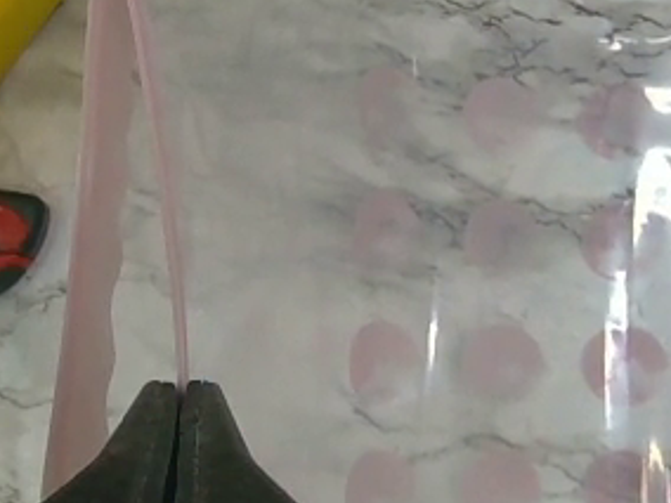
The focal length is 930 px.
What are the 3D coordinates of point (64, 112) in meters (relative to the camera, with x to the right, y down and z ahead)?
(-0.099, -0.051, 0.332)

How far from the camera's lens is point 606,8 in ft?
1.065

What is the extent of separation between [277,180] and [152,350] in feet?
0.242

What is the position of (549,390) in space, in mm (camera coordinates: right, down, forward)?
(69, 46, 312)

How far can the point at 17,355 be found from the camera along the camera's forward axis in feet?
1.061

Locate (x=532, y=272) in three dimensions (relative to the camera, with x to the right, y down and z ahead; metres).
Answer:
(0.064, 0.007, 0.317)

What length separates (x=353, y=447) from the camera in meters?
0.314

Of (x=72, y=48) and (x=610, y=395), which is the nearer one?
(x=610, y=395)

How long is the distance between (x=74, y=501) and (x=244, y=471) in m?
0.020

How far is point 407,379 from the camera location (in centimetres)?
31.5

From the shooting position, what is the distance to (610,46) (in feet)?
1.060

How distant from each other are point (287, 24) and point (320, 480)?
158 millimetres

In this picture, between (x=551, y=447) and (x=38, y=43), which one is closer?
(x=551, y=447)

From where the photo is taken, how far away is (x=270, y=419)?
0.314 m

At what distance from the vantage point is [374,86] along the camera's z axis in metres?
0.326

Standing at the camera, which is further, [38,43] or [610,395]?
[38,43]

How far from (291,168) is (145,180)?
0.053 meters

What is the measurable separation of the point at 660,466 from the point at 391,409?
8.7 centimetres

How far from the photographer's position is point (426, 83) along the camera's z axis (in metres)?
0.325

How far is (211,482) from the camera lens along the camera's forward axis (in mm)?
98

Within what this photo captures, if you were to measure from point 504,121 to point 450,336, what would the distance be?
75mm
